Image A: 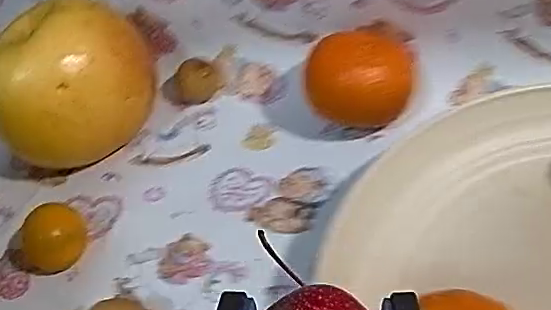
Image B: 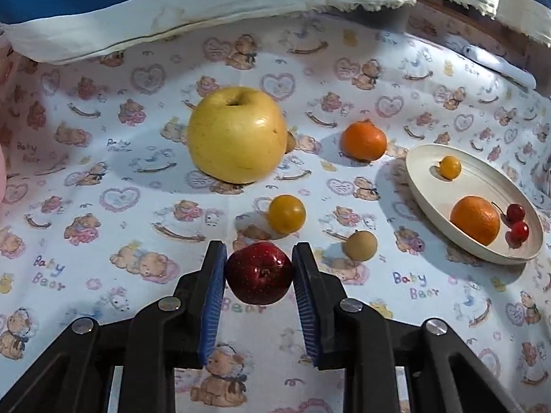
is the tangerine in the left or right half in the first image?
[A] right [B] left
[A] right
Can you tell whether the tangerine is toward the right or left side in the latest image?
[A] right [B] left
[A] right
